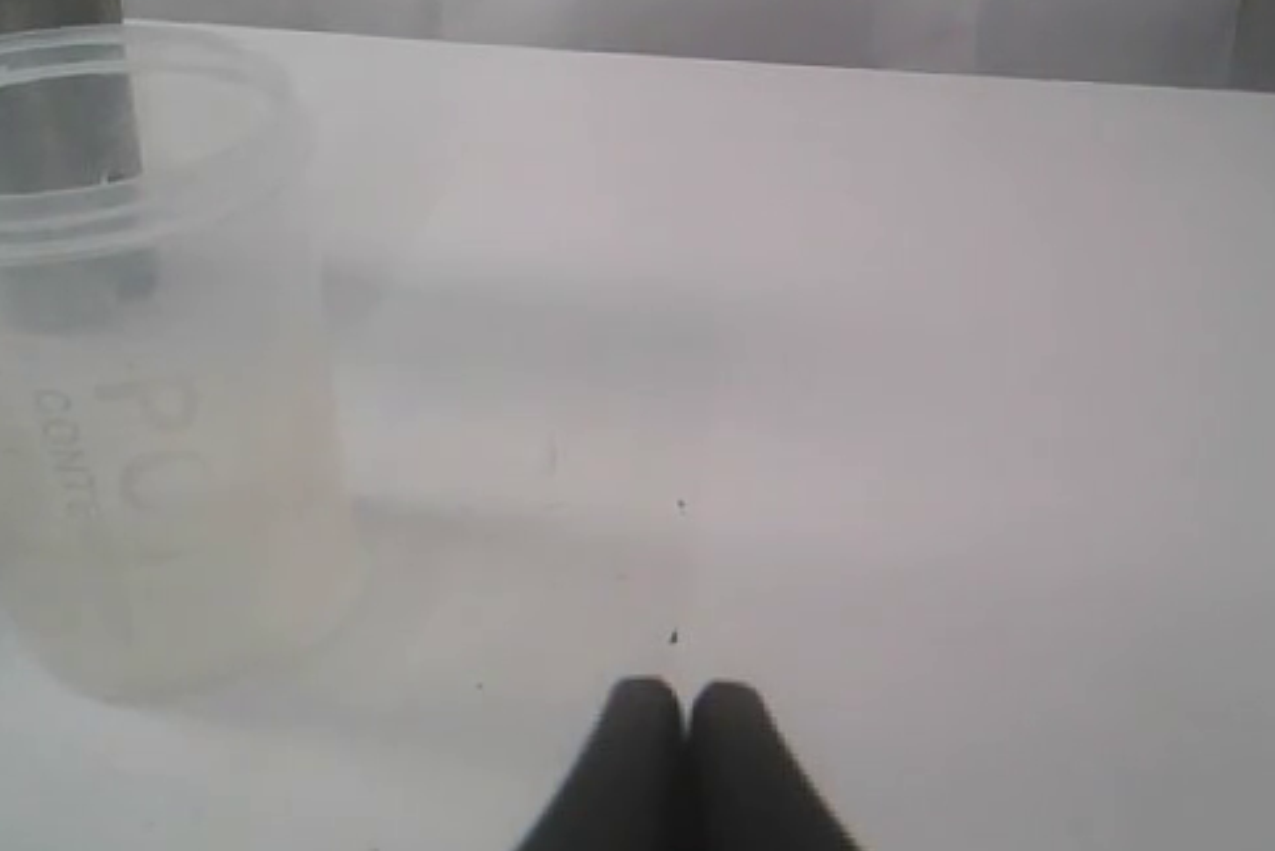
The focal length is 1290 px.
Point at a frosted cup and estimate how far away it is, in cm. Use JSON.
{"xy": [122, 393], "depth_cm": 26.4}
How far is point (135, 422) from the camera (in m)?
0.269
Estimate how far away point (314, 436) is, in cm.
31.0
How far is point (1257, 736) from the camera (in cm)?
32.4
